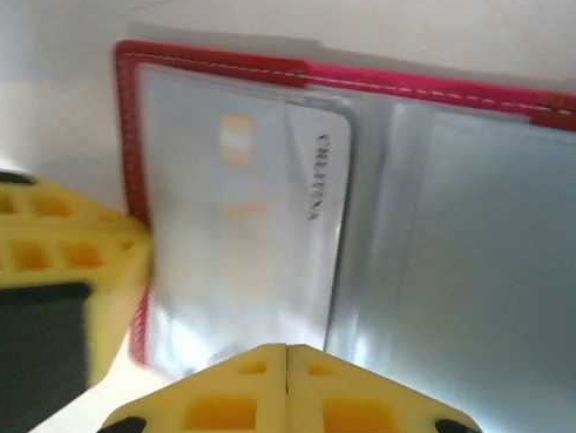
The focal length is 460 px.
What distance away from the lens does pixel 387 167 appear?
95 millimetres

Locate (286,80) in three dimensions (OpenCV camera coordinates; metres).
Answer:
(0.000, -0.030, 0.102)

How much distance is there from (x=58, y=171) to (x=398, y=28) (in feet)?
0.42

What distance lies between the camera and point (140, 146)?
129mm

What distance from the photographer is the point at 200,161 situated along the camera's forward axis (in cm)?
11.9

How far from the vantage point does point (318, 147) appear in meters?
0.10

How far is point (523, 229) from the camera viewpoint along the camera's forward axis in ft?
0.28

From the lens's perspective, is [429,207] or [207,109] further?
[207,109]

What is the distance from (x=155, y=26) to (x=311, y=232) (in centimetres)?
6.8

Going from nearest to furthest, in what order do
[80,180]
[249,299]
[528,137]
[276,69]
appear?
1. [528,137]
2. [276,69]
3. [249,299]
4. [80,180]

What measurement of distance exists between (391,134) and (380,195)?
13mm

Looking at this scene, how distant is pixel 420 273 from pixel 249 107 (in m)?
0.05

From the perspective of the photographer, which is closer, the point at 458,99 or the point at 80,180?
the point at 458,99

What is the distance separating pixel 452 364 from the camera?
0.10 m

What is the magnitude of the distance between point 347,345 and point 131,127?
83mm

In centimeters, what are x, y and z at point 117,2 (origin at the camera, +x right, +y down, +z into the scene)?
(-4.6, -5.8, 12.2)

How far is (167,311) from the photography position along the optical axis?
0.14 meters

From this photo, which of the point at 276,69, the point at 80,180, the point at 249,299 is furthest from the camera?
the point at 80,180

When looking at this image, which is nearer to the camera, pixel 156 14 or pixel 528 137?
pixel 528 137

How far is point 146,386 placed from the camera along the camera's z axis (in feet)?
0.55

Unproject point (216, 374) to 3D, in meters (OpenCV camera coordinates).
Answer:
(-0.012, 0.026, 0.077)

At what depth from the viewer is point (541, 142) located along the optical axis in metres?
0.08

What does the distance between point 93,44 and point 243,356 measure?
102mm
